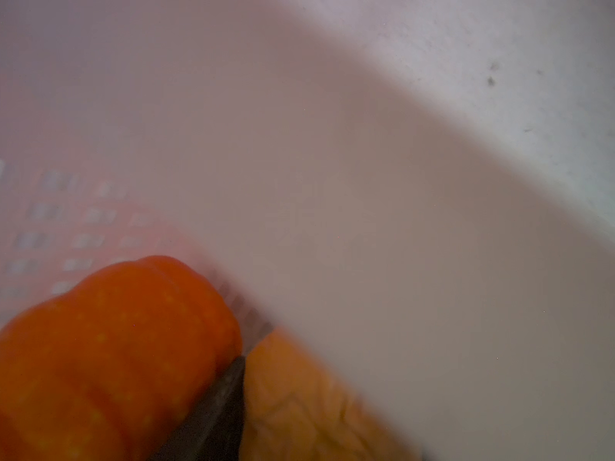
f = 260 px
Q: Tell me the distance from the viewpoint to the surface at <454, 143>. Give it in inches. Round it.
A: 4 inches
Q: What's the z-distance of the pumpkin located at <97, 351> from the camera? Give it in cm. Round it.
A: 7 centimeters
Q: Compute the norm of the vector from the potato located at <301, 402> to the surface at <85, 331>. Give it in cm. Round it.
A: 6 centimeters
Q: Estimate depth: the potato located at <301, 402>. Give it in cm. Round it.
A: 7 centimeters
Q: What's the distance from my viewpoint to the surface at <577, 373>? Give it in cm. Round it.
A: 9 centimeters
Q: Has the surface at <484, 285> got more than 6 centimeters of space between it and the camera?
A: Yes
